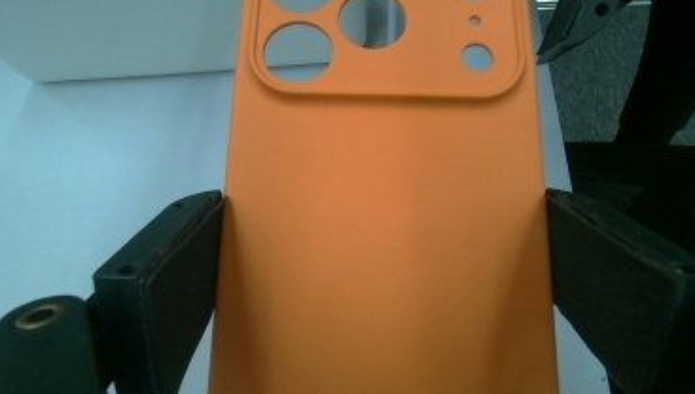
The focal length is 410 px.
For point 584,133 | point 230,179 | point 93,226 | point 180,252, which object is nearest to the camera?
point 180,252

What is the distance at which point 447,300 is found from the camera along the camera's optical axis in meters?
0.083

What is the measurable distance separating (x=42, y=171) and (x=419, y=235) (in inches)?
11.52

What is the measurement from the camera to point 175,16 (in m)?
0.240

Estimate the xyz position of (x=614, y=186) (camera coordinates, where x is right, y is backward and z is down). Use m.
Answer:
(0.223, -0.346, -0.009)

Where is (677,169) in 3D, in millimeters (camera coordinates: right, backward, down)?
(300, -377, -25)

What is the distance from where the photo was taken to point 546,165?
23.0 centimetres

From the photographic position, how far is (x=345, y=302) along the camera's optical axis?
3.24 inches

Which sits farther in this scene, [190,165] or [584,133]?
[584,133]

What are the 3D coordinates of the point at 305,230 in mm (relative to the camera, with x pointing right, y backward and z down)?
(-9, -85, 7)

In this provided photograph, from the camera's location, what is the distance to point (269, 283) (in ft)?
0.273

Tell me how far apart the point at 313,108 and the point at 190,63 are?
22.6 cm

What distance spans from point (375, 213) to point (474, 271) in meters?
0.023

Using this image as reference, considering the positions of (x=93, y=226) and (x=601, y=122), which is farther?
(x=601, y=122)

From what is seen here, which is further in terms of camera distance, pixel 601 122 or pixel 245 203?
pixel 601 122

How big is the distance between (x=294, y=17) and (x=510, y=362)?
0.087 meters

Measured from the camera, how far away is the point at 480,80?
0.091m

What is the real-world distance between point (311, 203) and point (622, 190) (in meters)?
0.346

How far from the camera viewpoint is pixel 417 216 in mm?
86

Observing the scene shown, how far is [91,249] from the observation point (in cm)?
24.3

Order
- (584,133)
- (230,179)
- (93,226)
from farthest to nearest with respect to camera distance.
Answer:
(584,133)
(93,226)
(230,179)

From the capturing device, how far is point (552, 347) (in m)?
0.083

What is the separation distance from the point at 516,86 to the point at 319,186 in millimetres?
49
